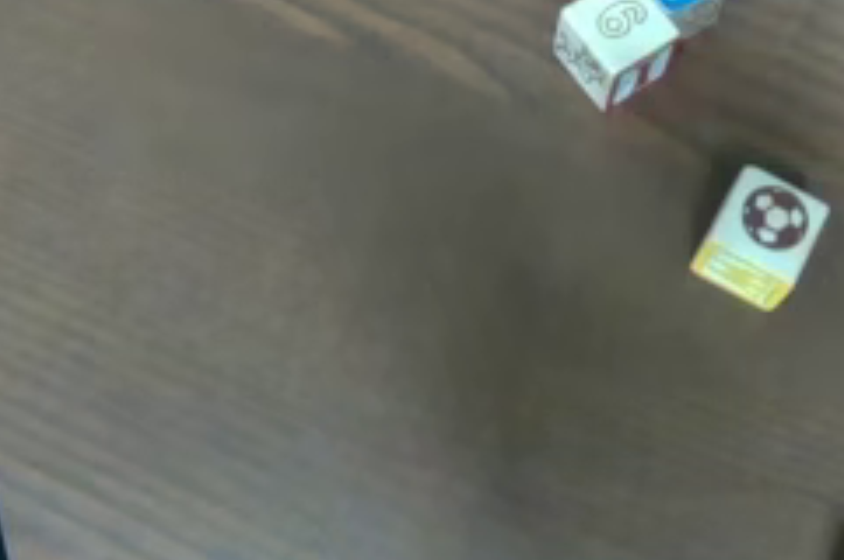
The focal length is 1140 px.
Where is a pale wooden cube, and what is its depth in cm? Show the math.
Pixel: (772, 218)
Opposite edges: (734, 291), (789, 186)
Size in pixels = √((789 − 734)² + (291 − 186)²) = 119 px
Real size ≈ 3.8 cm
Depth = focal length × real size / size in pixels = 1140 × 3.8 / 119 = 36.4 cm
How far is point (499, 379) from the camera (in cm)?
35.7
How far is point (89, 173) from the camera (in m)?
0.38
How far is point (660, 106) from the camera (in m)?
0.40
